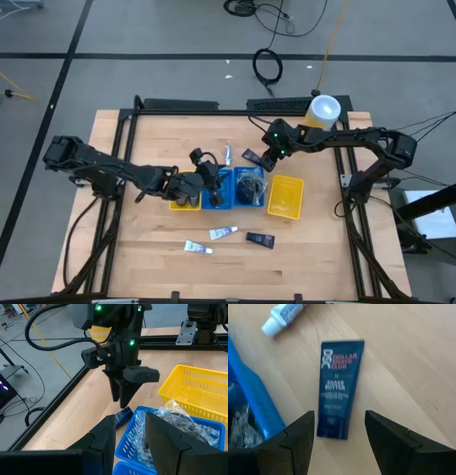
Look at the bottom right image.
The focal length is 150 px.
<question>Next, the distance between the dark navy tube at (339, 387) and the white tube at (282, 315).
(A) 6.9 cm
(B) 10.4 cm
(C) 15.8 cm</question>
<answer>B</answer>
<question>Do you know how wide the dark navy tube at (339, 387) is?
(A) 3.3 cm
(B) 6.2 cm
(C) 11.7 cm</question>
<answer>A</answer>
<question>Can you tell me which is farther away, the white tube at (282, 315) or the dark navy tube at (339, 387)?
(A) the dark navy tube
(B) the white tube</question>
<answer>B</answer>
